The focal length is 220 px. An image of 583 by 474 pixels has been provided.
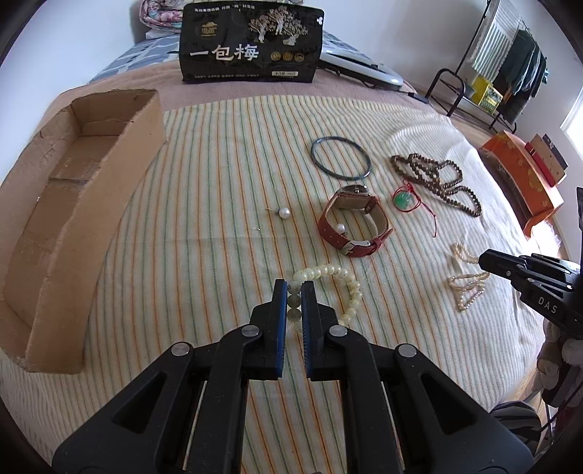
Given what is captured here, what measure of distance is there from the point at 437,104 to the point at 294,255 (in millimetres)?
2098

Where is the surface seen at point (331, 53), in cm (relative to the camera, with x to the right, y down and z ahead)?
(10.8, -49.1, 47.9)

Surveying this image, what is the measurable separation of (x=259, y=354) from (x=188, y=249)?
10.8 cm

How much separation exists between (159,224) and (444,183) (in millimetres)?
332

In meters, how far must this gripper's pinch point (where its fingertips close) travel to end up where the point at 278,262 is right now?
0.033

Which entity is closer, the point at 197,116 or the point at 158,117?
the point at 158,117

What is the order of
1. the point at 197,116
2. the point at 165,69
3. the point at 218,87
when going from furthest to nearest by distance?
the point at 165,69 → the point at 218,87 → the point at 197,116

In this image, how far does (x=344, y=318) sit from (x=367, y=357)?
0.082 m

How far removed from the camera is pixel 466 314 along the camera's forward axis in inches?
6.36

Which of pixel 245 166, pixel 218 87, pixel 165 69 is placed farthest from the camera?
pixel 165 69

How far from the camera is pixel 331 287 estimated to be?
15.8 cm

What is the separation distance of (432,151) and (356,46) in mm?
1610

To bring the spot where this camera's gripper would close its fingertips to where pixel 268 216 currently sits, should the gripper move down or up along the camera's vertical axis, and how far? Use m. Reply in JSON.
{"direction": "up", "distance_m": 0.045}

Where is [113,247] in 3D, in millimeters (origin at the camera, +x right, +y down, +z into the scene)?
(-144, 14, 139)

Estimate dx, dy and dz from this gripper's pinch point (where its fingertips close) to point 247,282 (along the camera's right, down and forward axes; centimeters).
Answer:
(-3.0, 0.1, 1.8)

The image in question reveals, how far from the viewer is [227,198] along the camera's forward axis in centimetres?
18.0

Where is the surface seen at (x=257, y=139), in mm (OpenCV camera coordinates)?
(-37, -97, 226)

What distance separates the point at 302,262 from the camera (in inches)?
6.44

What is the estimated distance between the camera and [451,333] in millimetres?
150

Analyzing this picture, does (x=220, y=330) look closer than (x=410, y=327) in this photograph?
Yes

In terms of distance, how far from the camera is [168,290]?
13.5 cm

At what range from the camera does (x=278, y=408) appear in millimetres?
110

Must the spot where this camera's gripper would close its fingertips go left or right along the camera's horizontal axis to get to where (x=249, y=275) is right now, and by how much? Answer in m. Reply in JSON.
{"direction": "left", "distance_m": 0.029}

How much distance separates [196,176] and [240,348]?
0.163 meters

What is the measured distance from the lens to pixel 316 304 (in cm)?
9.7

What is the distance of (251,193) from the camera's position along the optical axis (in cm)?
18.7
